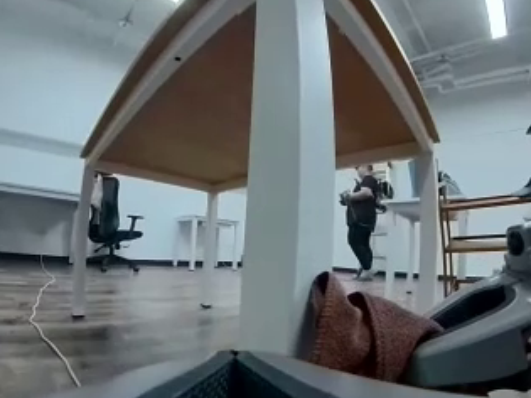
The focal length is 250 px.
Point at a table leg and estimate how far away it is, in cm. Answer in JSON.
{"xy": [294, 139], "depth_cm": 16.2}
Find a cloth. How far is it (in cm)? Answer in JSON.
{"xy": [358, 329], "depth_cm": 14.1}
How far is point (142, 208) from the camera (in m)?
3.38
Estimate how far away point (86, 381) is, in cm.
52.0
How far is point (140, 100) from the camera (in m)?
0.53
